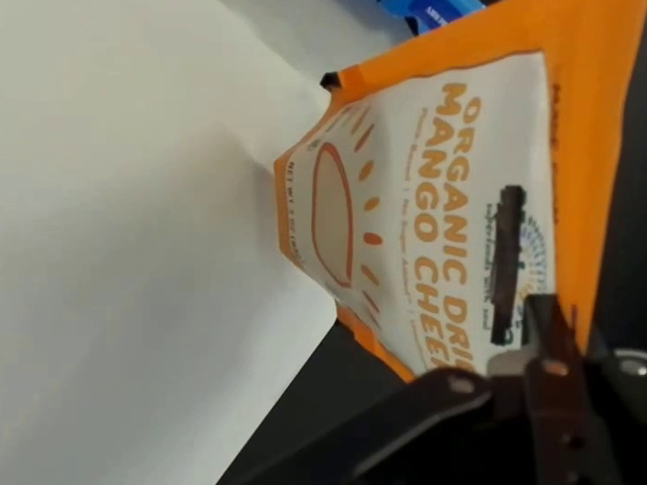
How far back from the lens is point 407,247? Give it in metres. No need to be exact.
~0.22 metres
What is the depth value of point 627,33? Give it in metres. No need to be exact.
~0.14 metres
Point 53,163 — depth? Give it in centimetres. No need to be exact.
~33 centimetres
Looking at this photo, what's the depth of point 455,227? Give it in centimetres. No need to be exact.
~20 centimetres
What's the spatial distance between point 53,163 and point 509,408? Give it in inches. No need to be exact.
~11 inches
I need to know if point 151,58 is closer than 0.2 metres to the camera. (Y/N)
N
